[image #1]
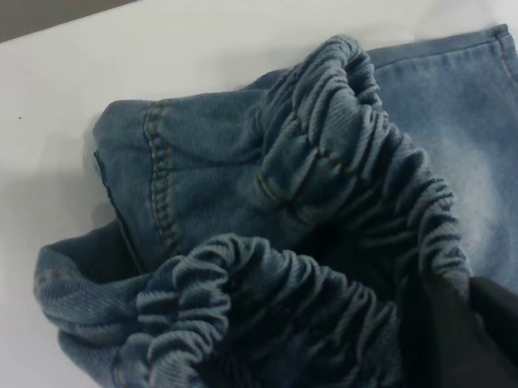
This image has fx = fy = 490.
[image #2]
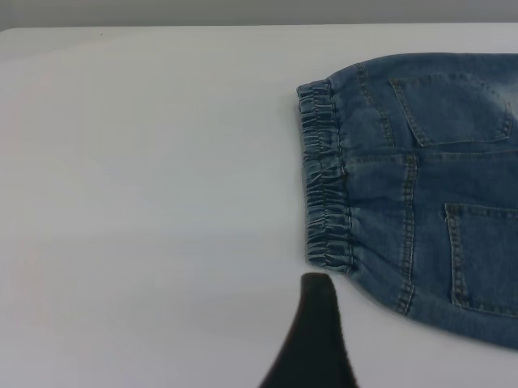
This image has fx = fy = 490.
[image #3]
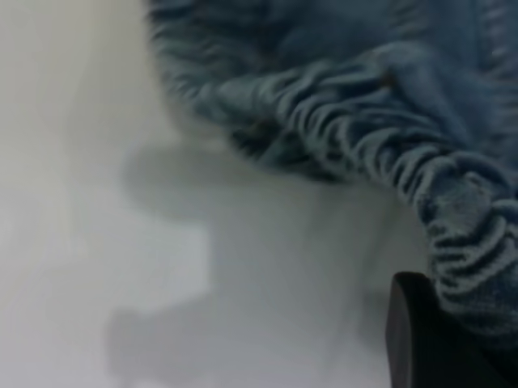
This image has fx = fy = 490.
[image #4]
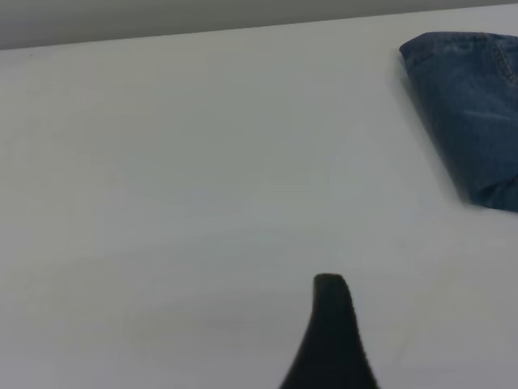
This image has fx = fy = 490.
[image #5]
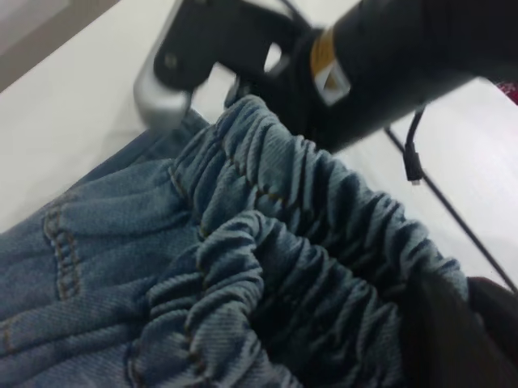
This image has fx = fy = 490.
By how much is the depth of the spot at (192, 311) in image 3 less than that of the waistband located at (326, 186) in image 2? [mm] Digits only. 315
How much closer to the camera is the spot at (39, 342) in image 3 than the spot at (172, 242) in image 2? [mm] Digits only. 303
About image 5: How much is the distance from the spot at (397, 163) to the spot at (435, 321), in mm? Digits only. 395
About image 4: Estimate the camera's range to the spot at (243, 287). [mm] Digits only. 472
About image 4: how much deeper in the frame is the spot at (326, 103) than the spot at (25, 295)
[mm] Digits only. 159
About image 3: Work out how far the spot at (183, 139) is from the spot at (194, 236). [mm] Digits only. 40
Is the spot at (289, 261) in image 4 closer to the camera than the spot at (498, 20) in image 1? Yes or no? no
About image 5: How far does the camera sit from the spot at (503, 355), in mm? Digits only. 93
